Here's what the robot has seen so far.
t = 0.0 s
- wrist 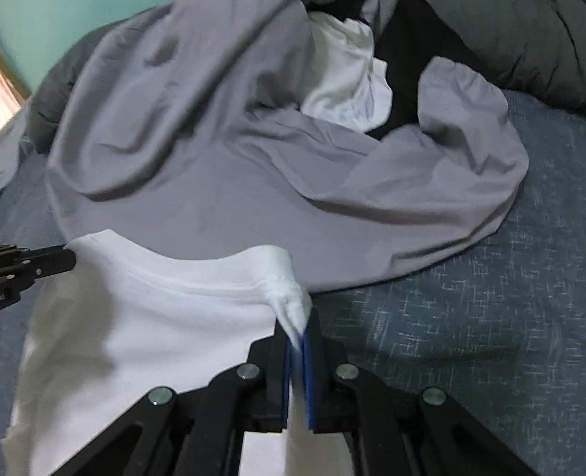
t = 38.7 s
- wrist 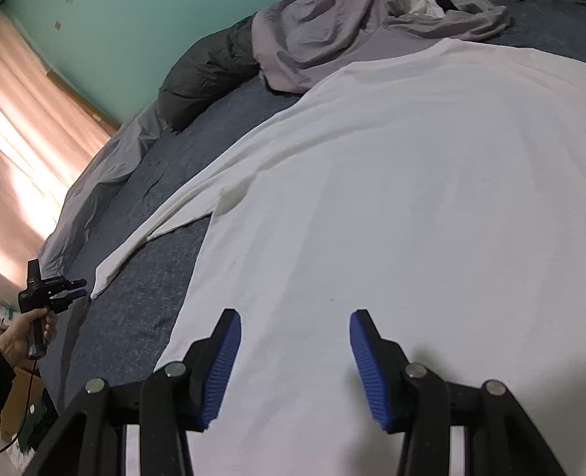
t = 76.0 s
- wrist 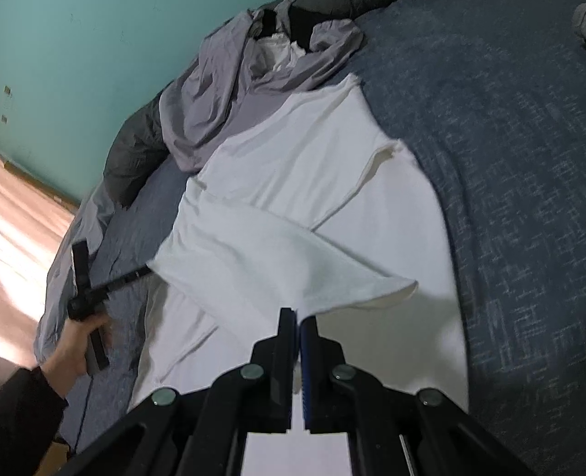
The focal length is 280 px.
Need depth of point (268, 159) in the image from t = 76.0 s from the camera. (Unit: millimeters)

Somewhere near 397 mm.

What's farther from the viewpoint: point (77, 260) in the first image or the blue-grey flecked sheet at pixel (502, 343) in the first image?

Point (77, 260) in the first image sits farther back.

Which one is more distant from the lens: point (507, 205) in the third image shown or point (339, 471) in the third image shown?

Point (507, 205) in the third image shown is farther.

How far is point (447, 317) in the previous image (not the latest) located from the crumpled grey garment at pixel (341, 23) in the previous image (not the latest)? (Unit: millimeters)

That's roughly 529 mm.

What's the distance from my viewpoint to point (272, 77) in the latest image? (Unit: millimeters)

Around 511 mm.

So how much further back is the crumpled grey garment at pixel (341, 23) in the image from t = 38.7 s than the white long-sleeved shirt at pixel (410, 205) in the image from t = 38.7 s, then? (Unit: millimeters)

It's 214 mm deeper.

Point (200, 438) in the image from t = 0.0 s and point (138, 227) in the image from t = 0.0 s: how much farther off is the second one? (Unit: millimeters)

Estimated 173 mm.

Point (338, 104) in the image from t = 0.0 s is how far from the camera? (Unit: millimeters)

238 mm from the camera.

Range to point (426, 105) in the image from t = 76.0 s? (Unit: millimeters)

The depth is 256 mm.

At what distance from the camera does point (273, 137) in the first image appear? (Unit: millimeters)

Looks like 216 mm.

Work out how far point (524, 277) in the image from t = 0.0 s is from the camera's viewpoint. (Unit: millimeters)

Its depth is about 144 mm.

